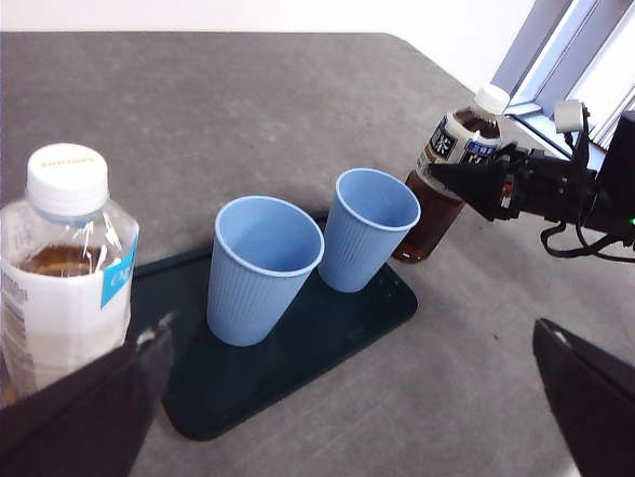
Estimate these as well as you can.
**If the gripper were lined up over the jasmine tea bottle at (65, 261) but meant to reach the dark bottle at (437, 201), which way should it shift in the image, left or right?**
right

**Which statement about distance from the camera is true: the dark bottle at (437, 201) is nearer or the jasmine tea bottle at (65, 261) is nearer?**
the jasmine tea bottle is nearer

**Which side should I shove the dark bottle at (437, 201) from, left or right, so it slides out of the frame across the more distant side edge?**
right

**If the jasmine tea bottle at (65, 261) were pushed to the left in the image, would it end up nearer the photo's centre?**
no

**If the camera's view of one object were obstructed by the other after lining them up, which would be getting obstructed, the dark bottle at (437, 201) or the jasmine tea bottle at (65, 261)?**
the dark bottle

